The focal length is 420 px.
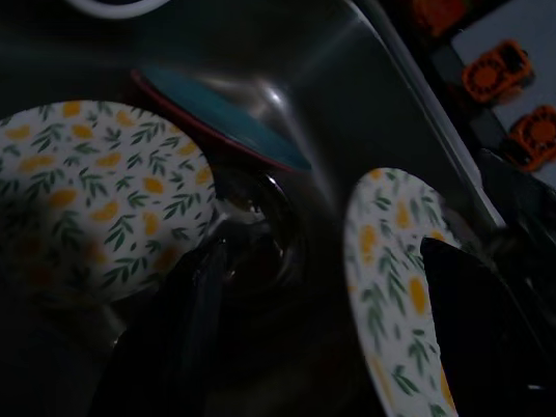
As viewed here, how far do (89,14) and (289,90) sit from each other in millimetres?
301

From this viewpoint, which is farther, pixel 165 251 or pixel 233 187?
pixel 233 187

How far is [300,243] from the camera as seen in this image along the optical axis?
1.511ft

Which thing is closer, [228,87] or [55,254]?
[55,254]

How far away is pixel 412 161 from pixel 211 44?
286 millimetres

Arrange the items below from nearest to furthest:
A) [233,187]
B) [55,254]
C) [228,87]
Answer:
[55,254], [233,187], [228,87]

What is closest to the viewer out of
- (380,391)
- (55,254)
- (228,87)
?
(380,391)

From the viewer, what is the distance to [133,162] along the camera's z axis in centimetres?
34.6

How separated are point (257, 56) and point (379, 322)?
44.8 cm

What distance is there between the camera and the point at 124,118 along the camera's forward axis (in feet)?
1.20

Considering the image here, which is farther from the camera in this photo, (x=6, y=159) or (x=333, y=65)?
(x=333, y=65)

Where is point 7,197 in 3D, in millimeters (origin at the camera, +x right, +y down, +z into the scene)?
(-186, -8, 295)

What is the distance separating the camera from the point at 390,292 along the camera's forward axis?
19.1 cm

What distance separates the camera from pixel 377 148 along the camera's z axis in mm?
553

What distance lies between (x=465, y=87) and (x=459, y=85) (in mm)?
14

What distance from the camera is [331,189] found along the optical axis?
571mm

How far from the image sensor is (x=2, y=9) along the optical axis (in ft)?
1.06

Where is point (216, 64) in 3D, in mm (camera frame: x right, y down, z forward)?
(-76, -178, 521)

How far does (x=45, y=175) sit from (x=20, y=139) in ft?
0.11

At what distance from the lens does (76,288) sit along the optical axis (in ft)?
0.94

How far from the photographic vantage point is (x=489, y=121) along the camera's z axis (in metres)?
0.56

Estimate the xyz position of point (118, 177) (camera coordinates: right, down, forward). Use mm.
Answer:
(-124, -24, 332)

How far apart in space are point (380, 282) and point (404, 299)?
0.02 metres
